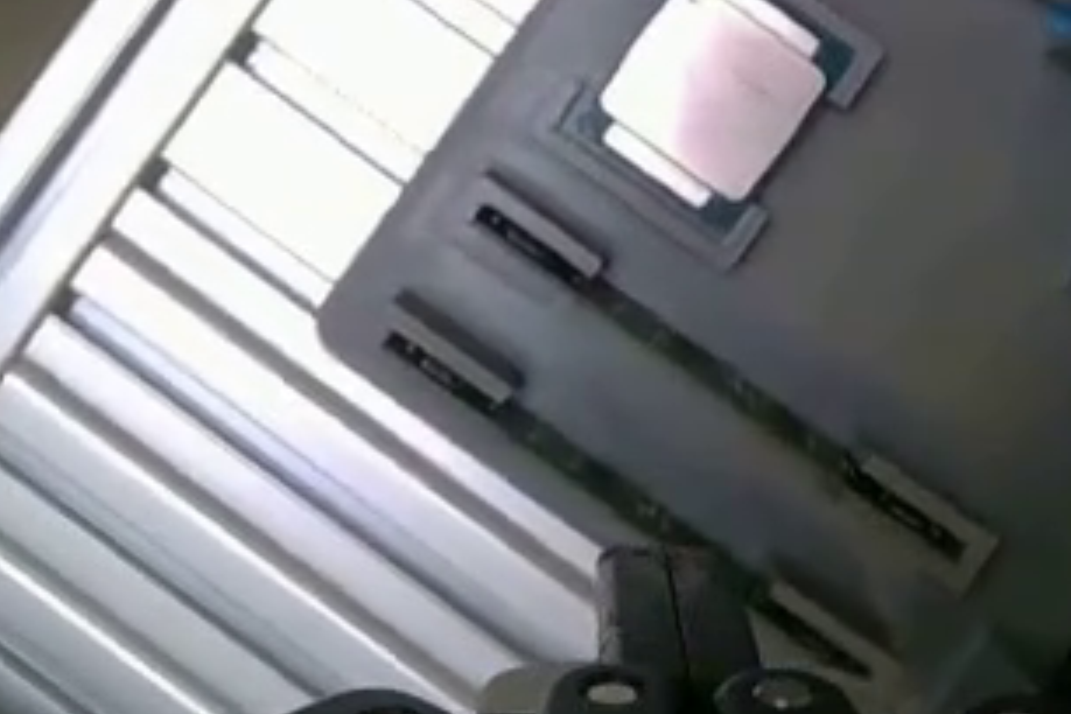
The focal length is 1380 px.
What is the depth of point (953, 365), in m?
0.332
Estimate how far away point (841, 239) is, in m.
0.333
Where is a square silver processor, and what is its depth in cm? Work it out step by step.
Location: (715, 89)
Edges: (654, 176), (772, 6)
Size in the image = sqrt((772 - 654)**2 + (176 - 6)**2) = 207 px
Actual size ~ 4.8 cm
Distance = focal length * actual size / size in the image = 1380 * 4.8 / 207 = 32.0 cm
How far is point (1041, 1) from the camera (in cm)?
33.2
